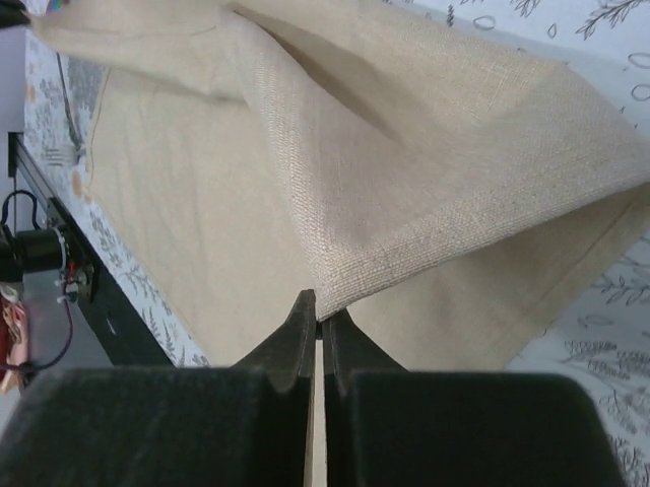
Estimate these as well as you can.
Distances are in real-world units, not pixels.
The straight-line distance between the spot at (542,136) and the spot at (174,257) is 341mm.
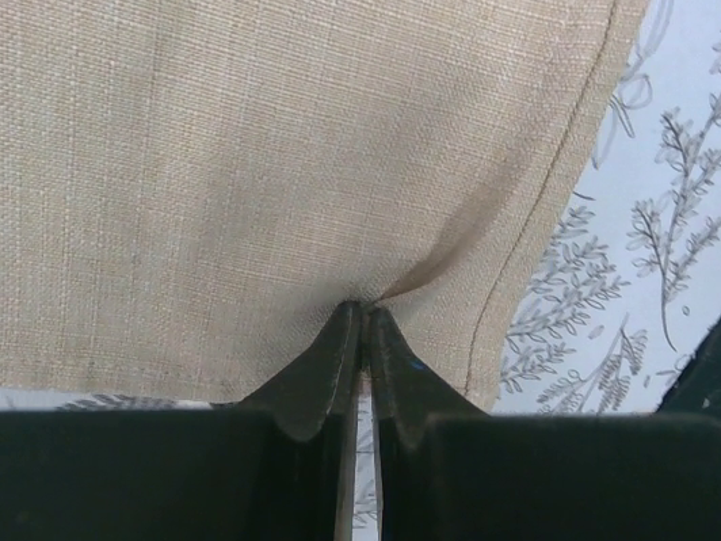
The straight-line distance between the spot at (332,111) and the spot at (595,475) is 110mm.
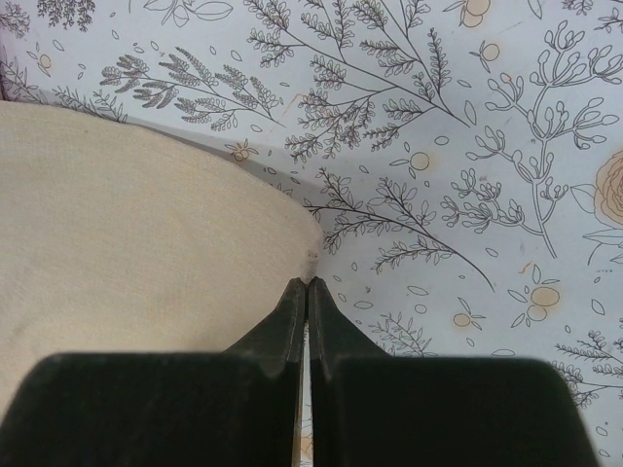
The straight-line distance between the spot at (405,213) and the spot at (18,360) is 336mm.
